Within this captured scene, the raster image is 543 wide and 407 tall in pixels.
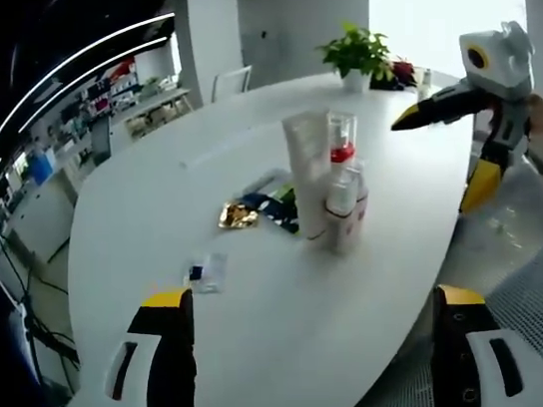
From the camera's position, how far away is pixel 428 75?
101.1 cm

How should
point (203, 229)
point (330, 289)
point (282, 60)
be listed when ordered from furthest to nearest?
point (282, 60), point (203, 229), point (330, 289)

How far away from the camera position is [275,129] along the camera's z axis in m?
0.608

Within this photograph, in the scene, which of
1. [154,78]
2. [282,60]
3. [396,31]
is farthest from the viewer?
[154,78]

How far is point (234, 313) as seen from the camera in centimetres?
23.1

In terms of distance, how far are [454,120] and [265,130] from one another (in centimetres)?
52.4

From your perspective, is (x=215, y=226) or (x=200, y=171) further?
(x=200, y=171)

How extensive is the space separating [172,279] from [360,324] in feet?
0.865

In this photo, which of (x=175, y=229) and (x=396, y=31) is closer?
(x=175, y=229)

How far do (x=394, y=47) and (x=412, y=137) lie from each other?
1.959 metres

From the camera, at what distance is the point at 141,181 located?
52.3 centimetres

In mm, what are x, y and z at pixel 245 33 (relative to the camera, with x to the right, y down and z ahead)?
(-532, -2570, 2447)

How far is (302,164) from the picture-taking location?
0.611 feet

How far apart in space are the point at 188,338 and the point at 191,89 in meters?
2.980

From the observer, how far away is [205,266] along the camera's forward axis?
0.949 feet

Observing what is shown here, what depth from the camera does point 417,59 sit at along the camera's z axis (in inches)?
54.69

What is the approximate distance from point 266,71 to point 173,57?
3.156 m

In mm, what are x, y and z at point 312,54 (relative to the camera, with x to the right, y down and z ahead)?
(444, -1881, 2145)

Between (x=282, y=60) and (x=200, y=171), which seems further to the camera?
(x=282, y=60)

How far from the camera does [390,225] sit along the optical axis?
28.2 centimetres

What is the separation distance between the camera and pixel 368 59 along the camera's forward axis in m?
0.719

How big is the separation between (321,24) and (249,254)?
2.729m

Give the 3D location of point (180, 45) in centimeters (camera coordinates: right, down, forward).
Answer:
(-127.6, -197.4, 195.8)
